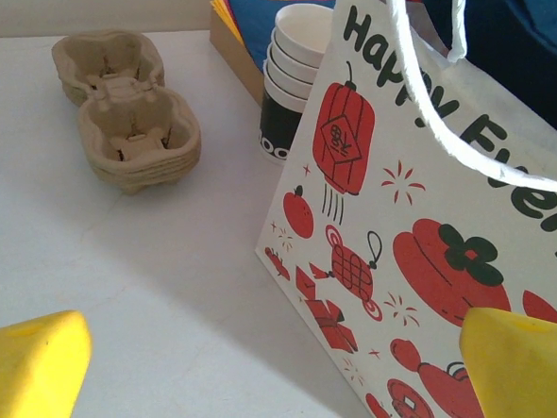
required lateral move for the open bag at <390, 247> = Right
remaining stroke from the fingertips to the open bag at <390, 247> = 95 millimetres
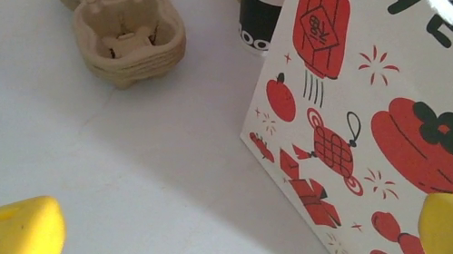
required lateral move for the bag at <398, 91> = Right
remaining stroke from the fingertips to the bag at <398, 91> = 88 millimetres
